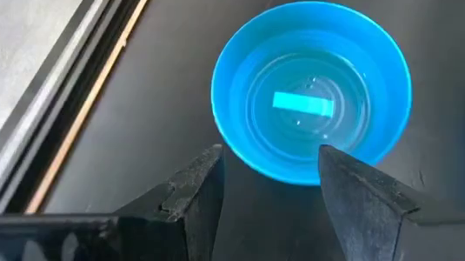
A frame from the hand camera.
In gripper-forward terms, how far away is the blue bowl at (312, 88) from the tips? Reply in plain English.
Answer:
Projected onto the approach axis, the distance from the fingertips to the blue bowl at (312, 88) comes to 10.8cm.
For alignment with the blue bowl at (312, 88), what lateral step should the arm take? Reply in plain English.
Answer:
I need to move sideways to line up with the blue bowl at (312, 88), and the move is 3.9cm to the right.
